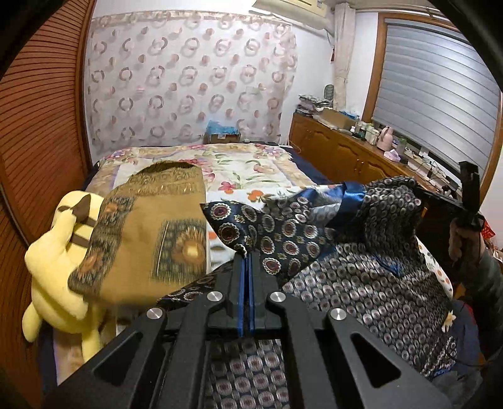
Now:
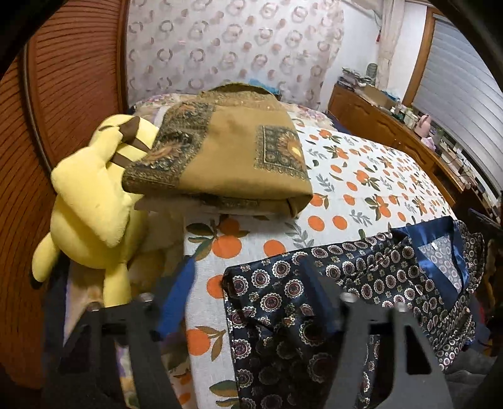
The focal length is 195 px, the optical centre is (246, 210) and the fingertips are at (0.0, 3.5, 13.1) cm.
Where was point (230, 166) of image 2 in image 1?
[133, 279]
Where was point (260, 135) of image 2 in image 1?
[159, 241]
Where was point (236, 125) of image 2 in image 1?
[143, 230]
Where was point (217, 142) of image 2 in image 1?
[127, 252]
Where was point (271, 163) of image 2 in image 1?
[163, 274]
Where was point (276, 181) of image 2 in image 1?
[166, 293]
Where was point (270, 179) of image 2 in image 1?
[161, 291]
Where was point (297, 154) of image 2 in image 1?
[193, 255]
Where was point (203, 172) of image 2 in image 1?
[115, 286]
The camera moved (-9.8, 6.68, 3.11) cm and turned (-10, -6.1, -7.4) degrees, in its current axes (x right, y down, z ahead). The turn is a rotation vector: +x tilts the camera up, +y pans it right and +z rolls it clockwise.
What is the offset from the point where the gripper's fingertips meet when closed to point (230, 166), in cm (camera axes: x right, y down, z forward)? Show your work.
Same point in image 1: (133, 279)
Lens distortion: too large to triangulate
Depth by eye: about 16.8 cm
Right of the camera = (x - centre x) * depth / focal length = (230 - 246) * 16.8 / 195 = -1.4 cm
Down from the camera = (y - centre y) * depth / focal length = (166 - 210) * 16.8 / 195 = -3.8 cm
From the fingertips = (right, down, depth) - fingertips = (-1.4, -3.8, 16.8) - (0.0, 3.5, 13.1) = (-1.4, -7.3, 3.7) cm
Between the fingers? no
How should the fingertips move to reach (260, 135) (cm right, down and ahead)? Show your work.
Same point in image 1: (159, 241)
Lens distortion: too large to triangulate
Depth by eye: about 20.3 cm
Right of the camera: about 1.5 cm
Down from the camera: about -8.3 cm
From the fingertips = (right, down, depth) - fingertips = (1.5, -8.3, 20.3) - (0.0, 3.5, 13.1) = (1.5, -11.8, 7.2) cm
Between the fingers? no
